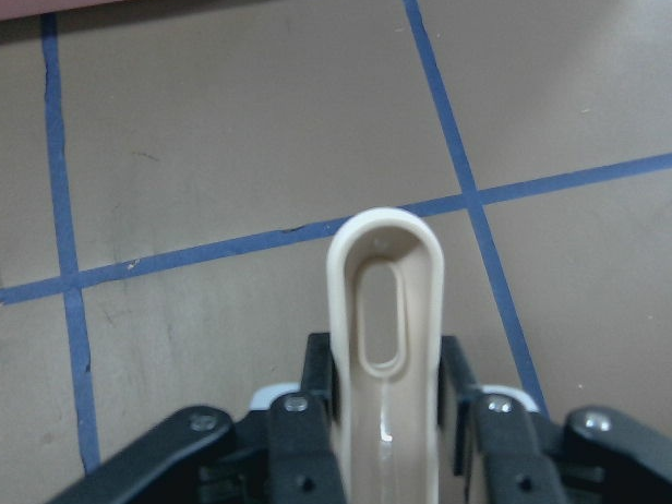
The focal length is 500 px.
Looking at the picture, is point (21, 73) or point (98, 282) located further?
point (21, 73)

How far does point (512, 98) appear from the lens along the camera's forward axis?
32.5 centimetres

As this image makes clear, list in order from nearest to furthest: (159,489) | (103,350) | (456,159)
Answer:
(159,489)
(103,350)
(456,159)

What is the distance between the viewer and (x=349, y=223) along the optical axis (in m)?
0.141

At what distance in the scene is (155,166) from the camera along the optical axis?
0.305m

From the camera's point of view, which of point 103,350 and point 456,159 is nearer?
point 103,350

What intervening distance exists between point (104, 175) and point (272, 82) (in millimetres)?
117

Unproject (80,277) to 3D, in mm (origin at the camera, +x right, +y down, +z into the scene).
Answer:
(-143, 14, 285)

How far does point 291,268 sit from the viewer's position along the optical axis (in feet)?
0.954

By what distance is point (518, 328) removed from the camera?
284 millimetres

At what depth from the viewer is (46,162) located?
0.995ft

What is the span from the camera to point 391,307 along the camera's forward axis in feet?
0.859

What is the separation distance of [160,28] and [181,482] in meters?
0.315

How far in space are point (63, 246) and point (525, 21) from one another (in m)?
0.328

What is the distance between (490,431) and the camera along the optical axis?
0.310 feet

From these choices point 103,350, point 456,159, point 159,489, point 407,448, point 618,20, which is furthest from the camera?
point 618,20

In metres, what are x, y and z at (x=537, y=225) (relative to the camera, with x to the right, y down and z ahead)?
(0.121, -0.016, 0.302)

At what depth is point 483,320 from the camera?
0.285 metres

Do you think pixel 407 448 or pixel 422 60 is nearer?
pixel 407 448

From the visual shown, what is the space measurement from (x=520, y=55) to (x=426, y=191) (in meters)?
0.120

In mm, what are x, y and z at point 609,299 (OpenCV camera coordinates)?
(158, 28, 290)

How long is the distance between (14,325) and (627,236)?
355mm

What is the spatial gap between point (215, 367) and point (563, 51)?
0.301m
